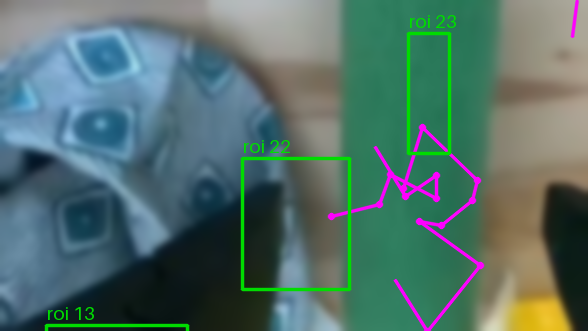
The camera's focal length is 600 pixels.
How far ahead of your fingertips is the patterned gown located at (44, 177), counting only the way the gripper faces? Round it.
4 cm
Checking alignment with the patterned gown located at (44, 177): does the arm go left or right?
left
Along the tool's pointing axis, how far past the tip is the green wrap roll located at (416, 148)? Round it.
3 cm
